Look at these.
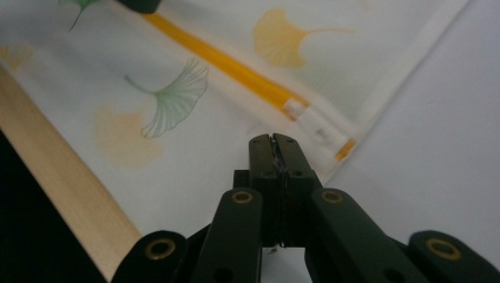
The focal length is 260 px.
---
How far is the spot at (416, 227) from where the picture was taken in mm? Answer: 110 millimeters
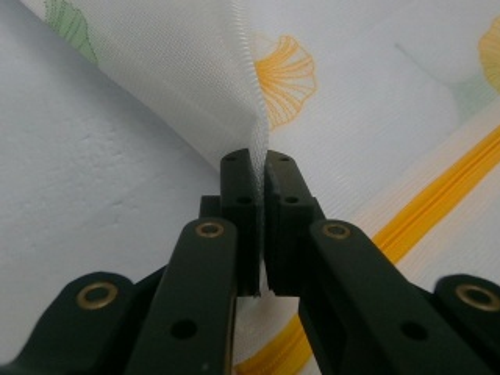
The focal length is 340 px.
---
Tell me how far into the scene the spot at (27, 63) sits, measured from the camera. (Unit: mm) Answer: 142 millimeters
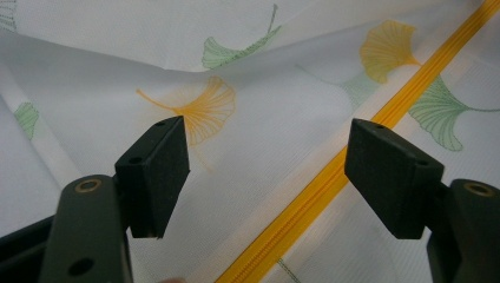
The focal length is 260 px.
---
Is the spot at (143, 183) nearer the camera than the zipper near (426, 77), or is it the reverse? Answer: the spot at (143, 183)
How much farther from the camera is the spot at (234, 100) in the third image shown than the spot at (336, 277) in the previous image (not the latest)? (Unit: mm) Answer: 83 millimeters
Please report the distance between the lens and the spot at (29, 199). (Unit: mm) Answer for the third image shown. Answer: 126 millimeters
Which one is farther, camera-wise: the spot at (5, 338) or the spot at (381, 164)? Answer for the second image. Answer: the spot at (381, 164)
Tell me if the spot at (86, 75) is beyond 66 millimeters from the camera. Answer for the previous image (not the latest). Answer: yes
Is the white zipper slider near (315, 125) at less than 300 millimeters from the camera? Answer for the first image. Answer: yes
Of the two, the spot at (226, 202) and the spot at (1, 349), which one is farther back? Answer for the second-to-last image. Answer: the spot at (1, 349)
